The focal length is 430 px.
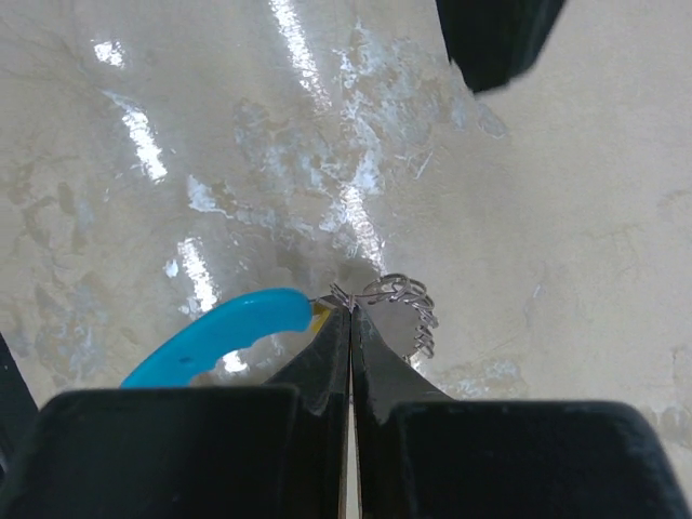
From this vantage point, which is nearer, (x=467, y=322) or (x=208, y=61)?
(x=208, y=61)

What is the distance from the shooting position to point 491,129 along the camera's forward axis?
10.82 inches

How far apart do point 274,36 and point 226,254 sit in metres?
0.136

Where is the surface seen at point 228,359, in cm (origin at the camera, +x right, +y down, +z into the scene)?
(-7.9, 5.9, 26.8)

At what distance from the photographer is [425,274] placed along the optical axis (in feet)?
0.912

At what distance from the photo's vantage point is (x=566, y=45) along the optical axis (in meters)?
0.275

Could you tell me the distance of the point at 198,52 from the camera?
251 mm

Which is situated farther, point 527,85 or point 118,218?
point 527,85

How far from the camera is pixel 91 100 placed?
247 millimetres

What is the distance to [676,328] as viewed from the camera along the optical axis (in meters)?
0.302

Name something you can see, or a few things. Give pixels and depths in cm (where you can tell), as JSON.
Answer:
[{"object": "blue segment", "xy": [216, 337], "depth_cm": 17.1}, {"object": "keys", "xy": [322, 311]}]

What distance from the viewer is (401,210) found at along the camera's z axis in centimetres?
27.3

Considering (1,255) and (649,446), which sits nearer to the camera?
(649,446)

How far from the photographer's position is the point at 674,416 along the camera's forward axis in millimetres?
308

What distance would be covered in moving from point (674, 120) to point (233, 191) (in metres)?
0.300

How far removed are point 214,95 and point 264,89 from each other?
0.098 feet

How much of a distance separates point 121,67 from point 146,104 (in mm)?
25

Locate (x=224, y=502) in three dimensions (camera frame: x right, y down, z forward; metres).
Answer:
(-0.009, 0.016, 0.029)
